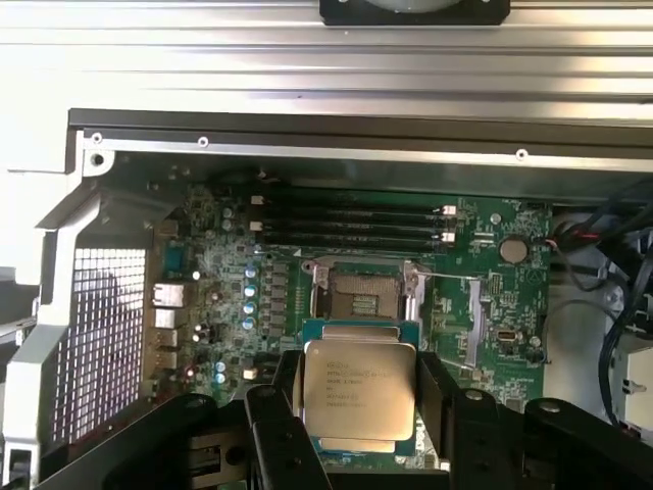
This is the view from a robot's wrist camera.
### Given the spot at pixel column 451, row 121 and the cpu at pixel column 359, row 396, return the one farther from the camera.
spot at pixel column 451, row 121

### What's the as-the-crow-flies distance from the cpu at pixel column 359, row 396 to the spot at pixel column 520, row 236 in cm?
23.3

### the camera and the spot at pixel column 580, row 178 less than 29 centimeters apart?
yep

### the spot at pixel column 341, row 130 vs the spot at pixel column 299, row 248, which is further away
spot at pixel column 299, row 248

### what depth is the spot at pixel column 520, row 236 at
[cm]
31.2

